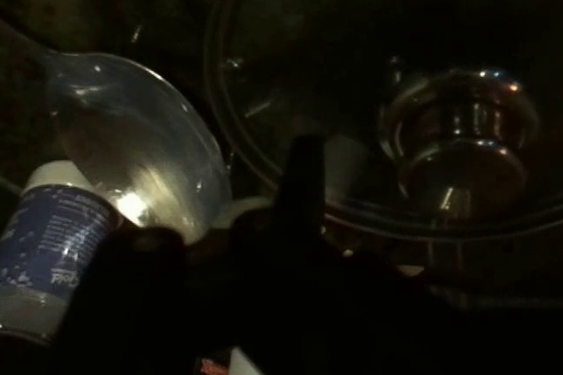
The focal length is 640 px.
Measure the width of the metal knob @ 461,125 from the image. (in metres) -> Approximately 0.052 metres
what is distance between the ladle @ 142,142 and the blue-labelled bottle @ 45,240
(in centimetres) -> Approximately 5.7 centimetres
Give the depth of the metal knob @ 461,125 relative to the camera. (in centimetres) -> Approximately 21.6 centimetres
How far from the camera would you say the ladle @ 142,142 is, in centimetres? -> Approximately 25.6 centimetres
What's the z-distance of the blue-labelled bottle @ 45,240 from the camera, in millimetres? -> Approximately 259 millimetres
